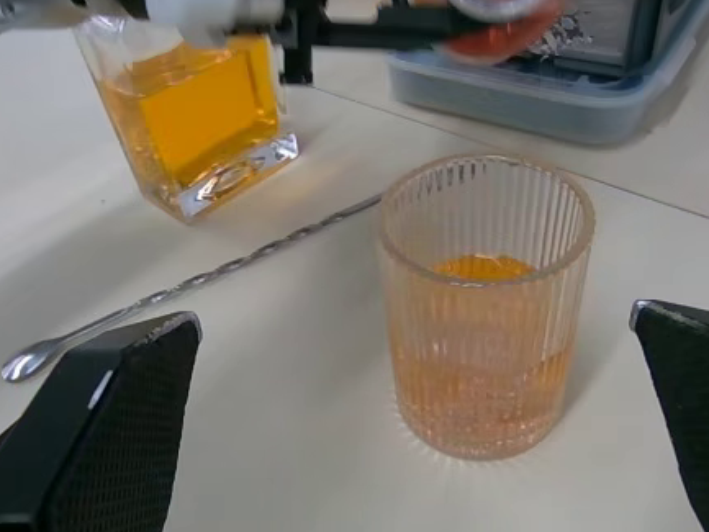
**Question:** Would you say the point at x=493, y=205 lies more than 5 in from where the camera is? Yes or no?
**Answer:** Yes

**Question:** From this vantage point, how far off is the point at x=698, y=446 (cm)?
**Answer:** About 9 cm

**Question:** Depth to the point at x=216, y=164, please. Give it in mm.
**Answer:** About 363 mm

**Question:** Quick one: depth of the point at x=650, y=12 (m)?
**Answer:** About 0.35 m

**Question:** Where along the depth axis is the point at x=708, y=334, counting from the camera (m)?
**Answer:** About 0.08 m

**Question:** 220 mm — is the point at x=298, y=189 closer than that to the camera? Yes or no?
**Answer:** No

